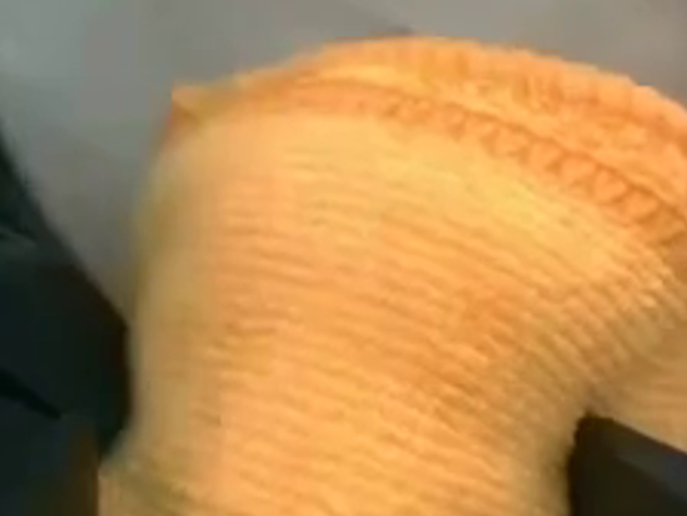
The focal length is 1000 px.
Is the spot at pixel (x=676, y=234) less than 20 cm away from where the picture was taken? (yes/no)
Yes.

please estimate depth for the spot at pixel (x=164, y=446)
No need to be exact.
11 cm.

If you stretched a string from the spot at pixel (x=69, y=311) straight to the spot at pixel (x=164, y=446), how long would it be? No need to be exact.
3 cm.

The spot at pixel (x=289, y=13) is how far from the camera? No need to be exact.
17 cm.

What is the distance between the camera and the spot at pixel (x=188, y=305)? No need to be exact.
12 cm.

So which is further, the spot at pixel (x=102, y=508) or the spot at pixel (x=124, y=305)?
The spot at pixel (x=124, y=305).

